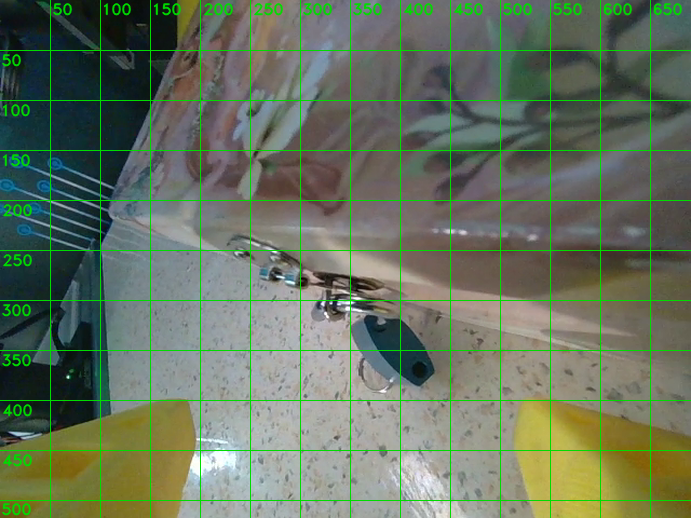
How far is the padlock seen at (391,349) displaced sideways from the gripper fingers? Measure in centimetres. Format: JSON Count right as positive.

{"right_cm": 1}

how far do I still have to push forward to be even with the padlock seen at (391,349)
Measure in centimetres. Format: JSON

{"value_cm": 3}

